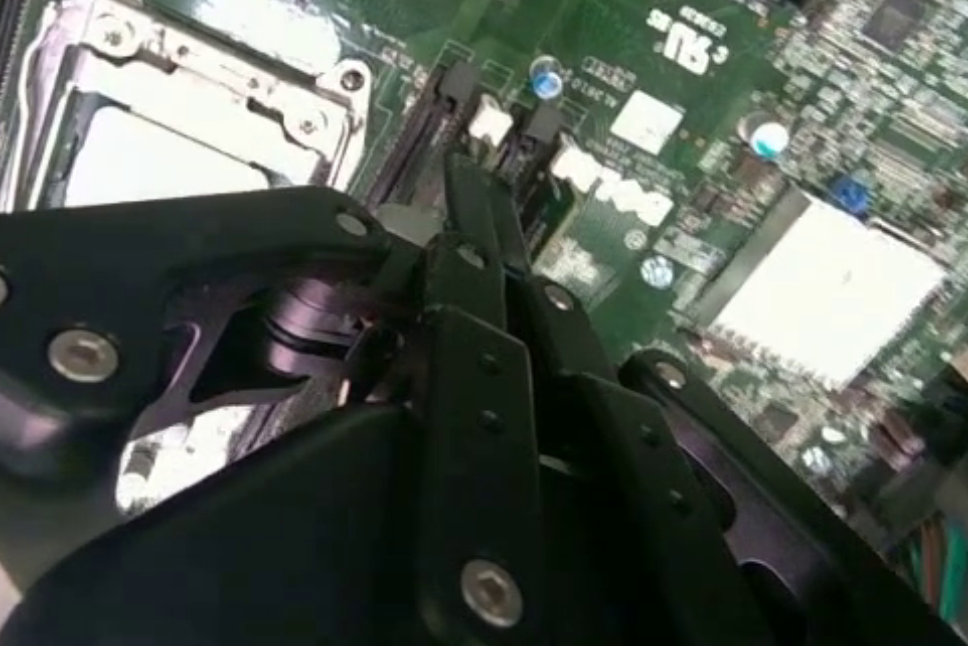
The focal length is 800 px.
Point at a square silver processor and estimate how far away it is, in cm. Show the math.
Pixel: (822, 288)
Edges: (766, 357), (871, 228)
Apparent size = sqrt((871 - 766)^2 + (357 - 228)^2) = 166 px
Actual size: about 4.2 cm
Distance from the camera = focal length * actual size / apparent size = 800 * 4.2 / 166 = 20.2 cm
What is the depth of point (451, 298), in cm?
11.2
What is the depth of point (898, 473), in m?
0.23
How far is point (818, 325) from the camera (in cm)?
20.5
